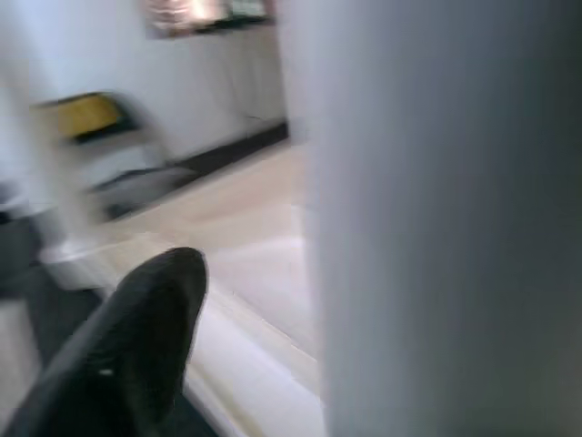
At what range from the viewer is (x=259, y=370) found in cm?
20.7

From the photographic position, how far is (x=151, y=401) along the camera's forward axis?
65 millimetres

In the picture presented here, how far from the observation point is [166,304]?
73 mm

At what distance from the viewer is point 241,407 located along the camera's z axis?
0.189 meters

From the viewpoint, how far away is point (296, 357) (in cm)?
21.1

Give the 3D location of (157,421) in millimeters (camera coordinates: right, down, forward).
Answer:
(-25, 37, 67)

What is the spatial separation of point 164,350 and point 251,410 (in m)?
0.139

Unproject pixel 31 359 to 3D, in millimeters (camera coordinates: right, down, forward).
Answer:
(-187, 102, 261)

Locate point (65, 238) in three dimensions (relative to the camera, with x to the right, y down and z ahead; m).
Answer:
(-0.194, 0.018, 0.313)

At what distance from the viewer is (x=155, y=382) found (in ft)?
0.217

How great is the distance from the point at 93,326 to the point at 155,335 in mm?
11

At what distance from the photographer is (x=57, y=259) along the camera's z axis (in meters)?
0.307

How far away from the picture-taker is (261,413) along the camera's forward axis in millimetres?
185

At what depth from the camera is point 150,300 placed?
0.069 m
